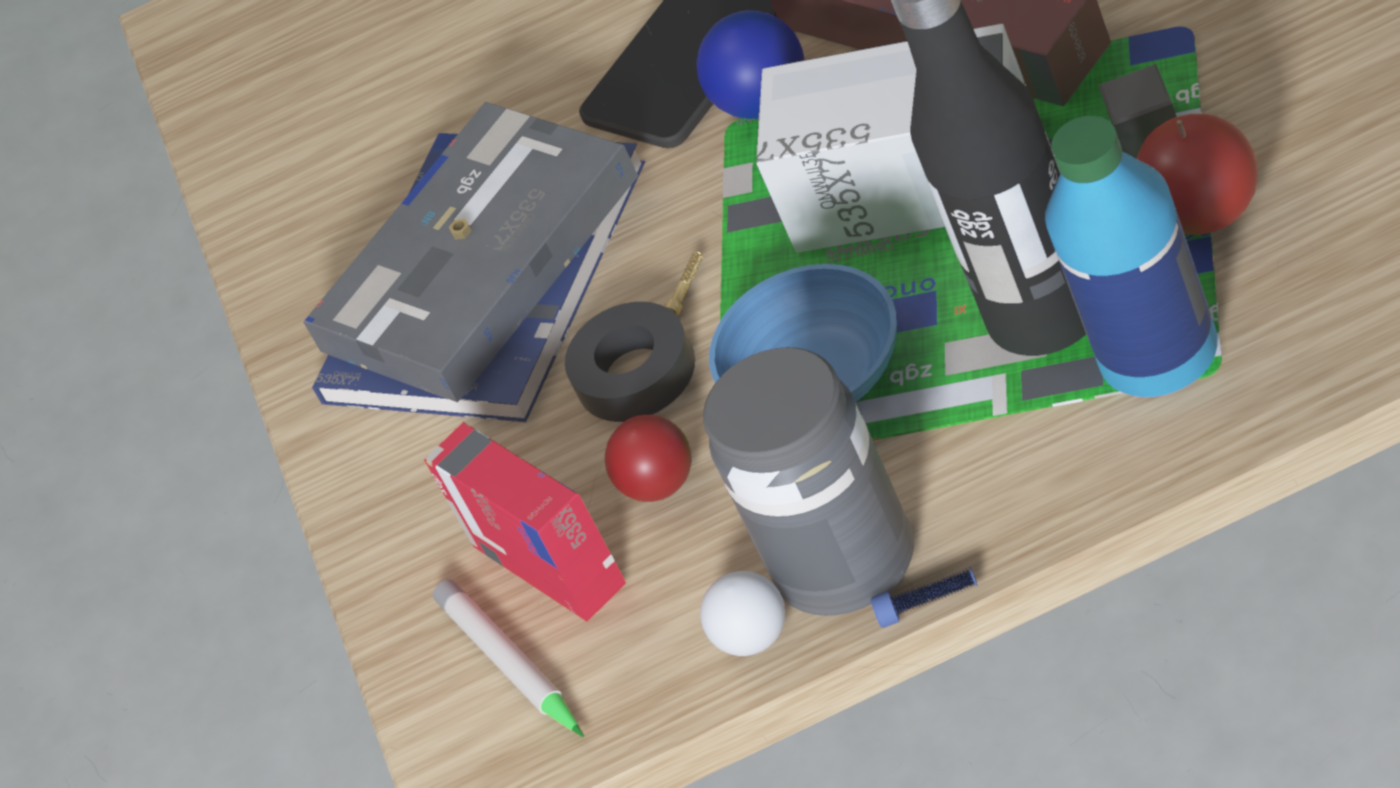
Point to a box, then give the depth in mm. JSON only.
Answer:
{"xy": [481, 280], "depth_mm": 2086}

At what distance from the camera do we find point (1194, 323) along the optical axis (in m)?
1.926

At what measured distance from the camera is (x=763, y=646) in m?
1.908

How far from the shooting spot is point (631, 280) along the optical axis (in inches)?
83.10

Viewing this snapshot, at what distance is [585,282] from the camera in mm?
2118

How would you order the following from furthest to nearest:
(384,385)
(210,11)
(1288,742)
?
(1288,742) > (210,11) > (384,385)

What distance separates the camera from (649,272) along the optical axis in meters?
2.111

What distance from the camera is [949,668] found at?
9.824 ft

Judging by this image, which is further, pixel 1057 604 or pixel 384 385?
pixel 384 385

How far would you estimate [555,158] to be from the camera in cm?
212.7

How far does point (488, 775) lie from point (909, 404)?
275 mm

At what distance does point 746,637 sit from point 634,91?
1.327 feet

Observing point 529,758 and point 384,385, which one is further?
point 384,385

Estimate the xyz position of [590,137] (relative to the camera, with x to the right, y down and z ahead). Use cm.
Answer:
(-5.7, -13.4, 212.9)

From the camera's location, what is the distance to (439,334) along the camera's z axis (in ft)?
6.791

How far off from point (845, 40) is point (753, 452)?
1.300 ft

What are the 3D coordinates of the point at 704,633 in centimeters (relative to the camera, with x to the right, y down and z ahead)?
(0.2, 11.4, 194.3)

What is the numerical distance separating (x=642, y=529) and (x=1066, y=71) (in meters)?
0.327
